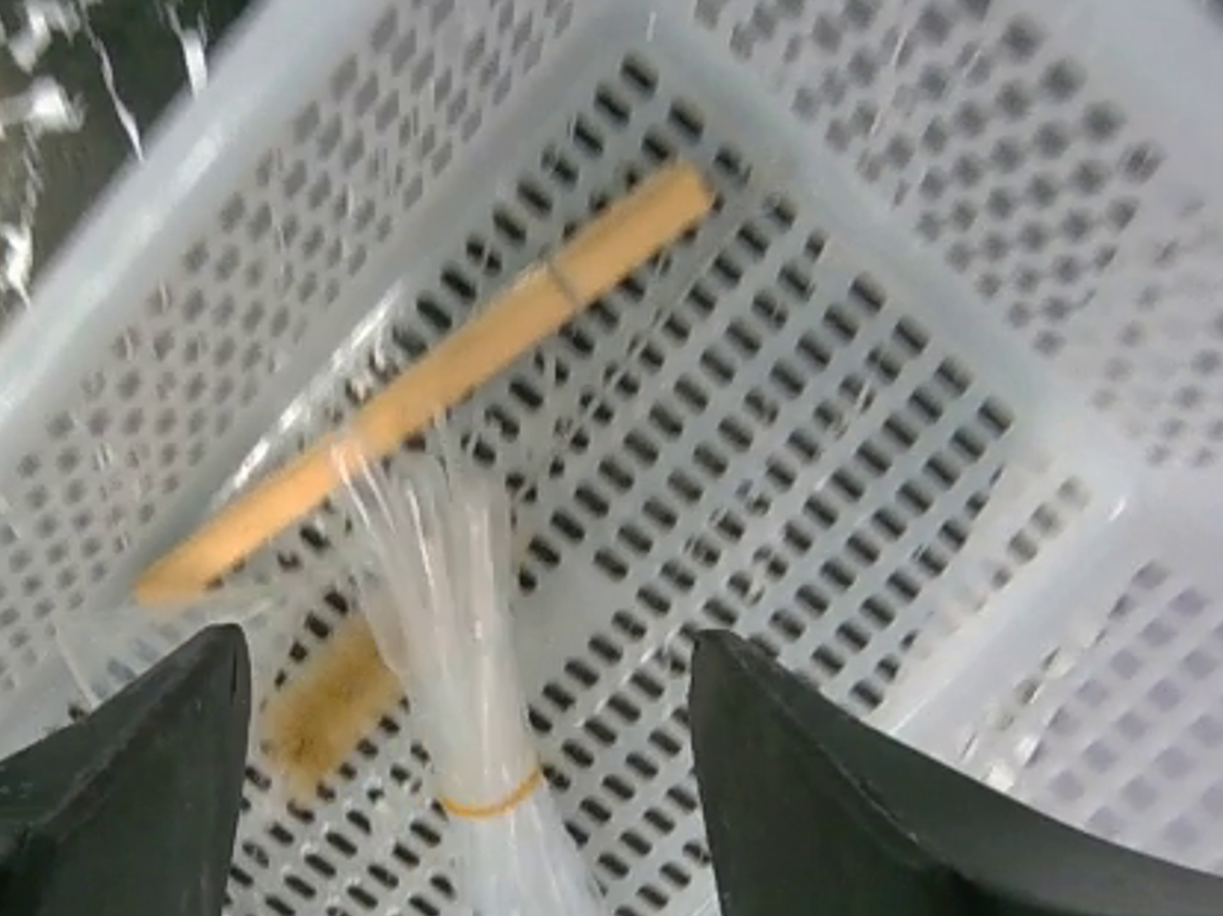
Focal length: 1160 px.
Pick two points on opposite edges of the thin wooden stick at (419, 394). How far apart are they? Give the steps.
True span: about 17.6 cm
Edges: (151, 601), (701, 178)
Span in pixels = sqrt((701 - 151)^2 + (601 - 178)^2) = 694 px
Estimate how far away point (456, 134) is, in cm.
26.3
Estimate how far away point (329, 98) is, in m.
0.196
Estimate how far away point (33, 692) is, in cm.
31.8
